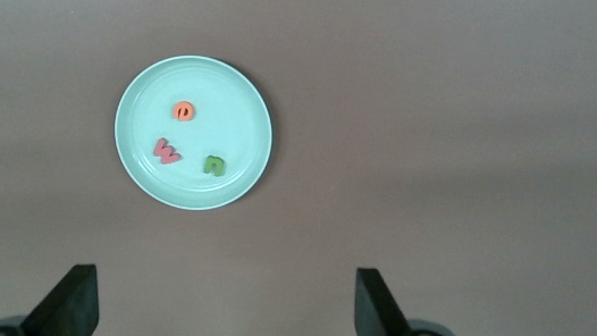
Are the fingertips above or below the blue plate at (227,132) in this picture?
below
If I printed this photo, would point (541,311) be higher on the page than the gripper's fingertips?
no
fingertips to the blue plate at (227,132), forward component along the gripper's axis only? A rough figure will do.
16in
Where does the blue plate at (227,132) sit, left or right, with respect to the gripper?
left
